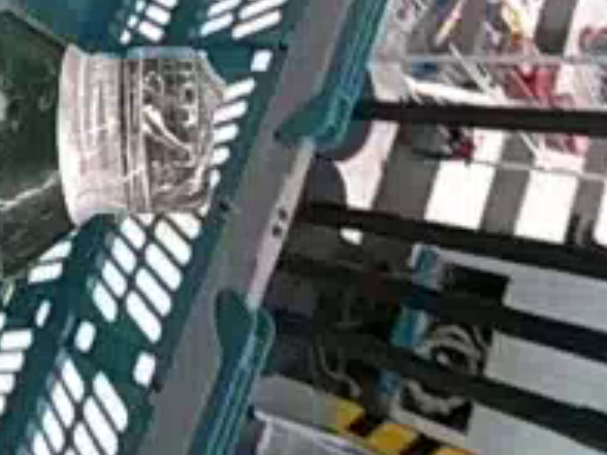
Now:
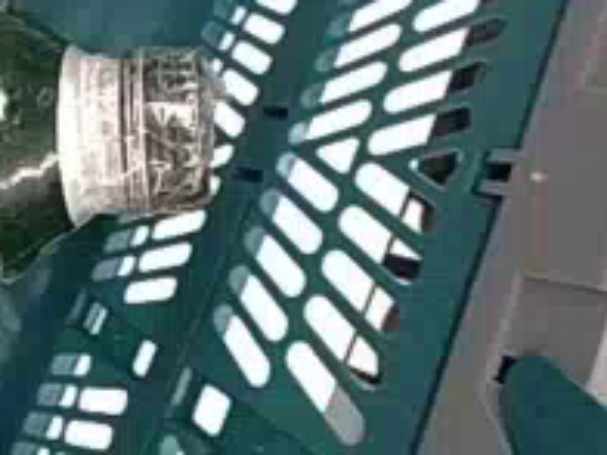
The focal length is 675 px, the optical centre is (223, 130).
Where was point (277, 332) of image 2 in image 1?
[120, 291]
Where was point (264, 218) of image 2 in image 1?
[115, 228]
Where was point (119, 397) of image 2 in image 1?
[26, 336]
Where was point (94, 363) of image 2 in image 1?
[8, 318]
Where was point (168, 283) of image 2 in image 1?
[57, 267]
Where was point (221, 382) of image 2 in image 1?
[91, 318]
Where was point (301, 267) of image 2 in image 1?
[134, 255]
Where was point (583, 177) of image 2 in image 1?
[254, 212]
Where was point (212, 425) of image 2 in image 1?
[85, 344]
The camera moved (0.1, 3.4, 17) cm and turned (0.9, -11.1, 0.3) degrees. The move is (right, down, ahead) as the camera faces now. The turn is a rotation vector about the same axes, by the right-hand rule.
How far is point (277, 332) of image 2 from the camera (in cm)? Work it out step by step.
Match in image 1: (120, 291)
Lens distortion: small
Without the rotation = (120, 291) rotated by (-0.9, 11.1, -0.3) degrees = (252, 301)
Disparity in y = 301 - 332 = -31 px
Pixels from centre = 301 - 130 = 171 px
Depth = (focal length * move down - pixels from centre * move ahead) / disparity = (675 * 3.4 - 171 * 17) / (-31) = (2295 - 2907) / (-31) = -612 / (-31) = 19.7 cm
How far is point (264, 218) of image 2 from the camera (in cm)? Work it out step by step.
Match in image 1: (115, 228)
Lens distortion: small
Without the rotation = (115, 228) rotated by (-0.9, 11.1, -0.3) degrees = (247, 238)
Disparity in y = 238 - 218 = 20 px
Pixels from centre = 238 - 130 = 108 px
Depth = (focal length * move down - pixels from centre * move ahead) / disparity = (675 * 3.4 - 108 * 17) / 20 = (2295 - 1836) / 20 = 459 / 20 = 22.9 cm
